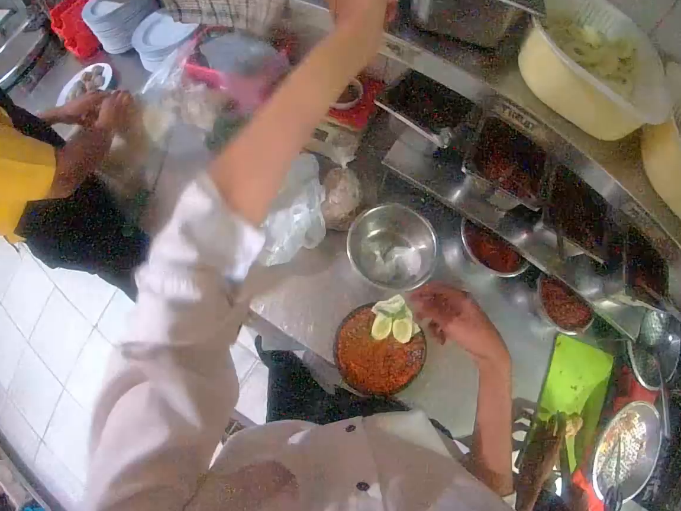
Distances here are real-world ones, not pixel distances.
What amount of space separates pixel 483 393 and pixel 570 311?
16.35 inches

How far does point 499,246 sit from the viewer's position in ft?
2.33

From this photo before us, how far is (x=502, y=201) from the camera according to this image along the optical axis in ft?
2.06

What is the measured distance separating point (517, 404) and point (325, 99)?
733mm

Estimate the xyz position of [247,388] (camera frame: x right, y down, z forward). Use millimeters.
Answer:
(-401, 568, 1463)

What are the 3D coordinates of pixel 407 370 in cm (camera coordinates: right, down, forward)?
(13.0, 22.2, 67.7)

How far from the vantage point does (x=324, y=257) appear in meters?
0.77

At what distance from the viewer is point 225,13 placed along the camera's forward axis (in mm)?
450

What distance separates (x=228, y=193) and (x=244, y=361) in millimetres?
1373

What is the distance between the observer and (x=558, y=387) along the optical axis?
0.69 meters

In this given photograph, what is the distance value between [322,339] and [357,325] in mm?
80

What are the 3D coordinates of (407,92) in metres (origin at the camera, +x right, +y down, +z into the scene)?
(0.121, -0.302, 0.617)

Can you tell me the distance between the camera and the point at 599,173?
0.35 metres

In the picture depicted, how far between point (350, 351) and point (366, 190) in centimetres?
32.5

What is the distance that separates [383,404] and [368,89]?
69.0 cm

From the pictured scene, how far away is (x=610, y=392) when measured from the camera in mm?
672

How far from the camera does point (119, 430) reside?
180 millimetres

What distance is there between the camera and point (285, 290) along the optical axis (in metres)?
0.74
